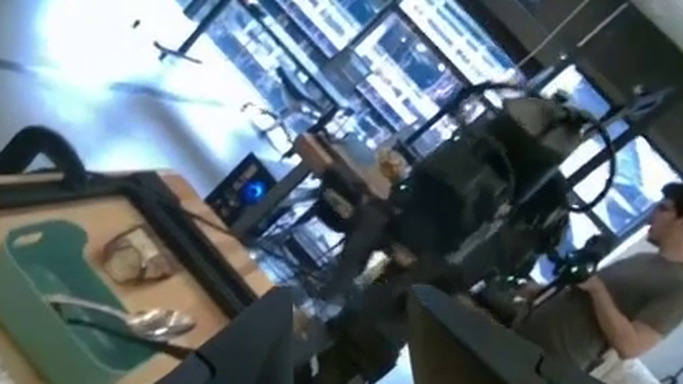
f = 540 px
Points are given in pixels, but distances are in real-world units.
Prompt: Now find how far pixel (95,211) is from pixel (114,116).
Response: The vector from pixel (114,116) to pixel (95,211) has a length of 2.48 m.

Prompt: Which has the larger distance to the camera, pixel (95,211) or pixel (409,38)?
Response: Comparing pixel (409,38) and pixel (95,211), the more distant object is pixel (409,38).

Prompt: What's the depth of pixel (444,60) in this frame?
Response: The scene depth at pixel (444,60) is 4.09 m.

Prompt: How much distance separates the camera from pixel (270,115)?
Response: Measured from the camera, pixel (270,115) is 4.30 m away.

